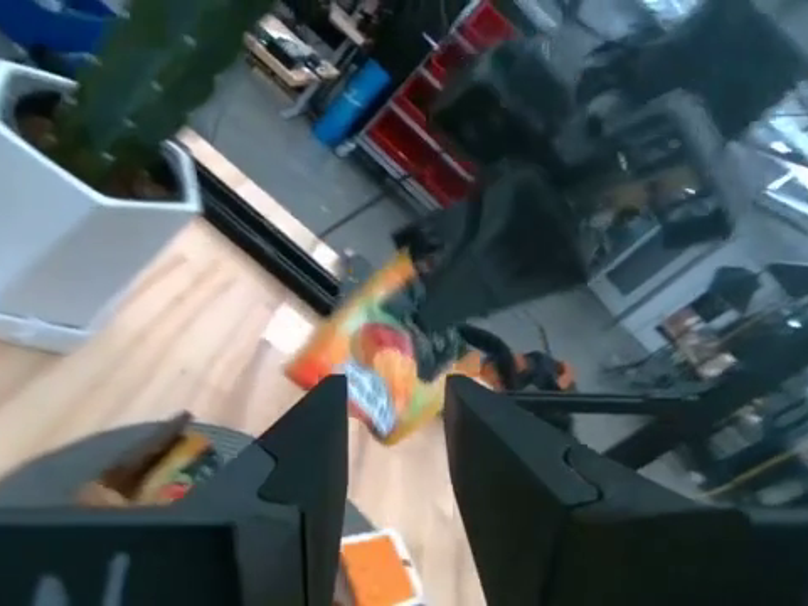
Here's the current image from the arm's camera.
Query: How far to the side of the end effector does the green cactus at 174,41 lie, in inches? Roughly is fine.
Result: The lateral move that lines the hand up with the green cactus at 174,41 is 4 inches to the left.
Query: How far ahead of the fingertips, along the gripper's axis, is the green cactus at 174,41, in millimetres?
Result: Along the tool axis, the green cactus at 174,41 sits beyond the tool tip by 215 millimetres.
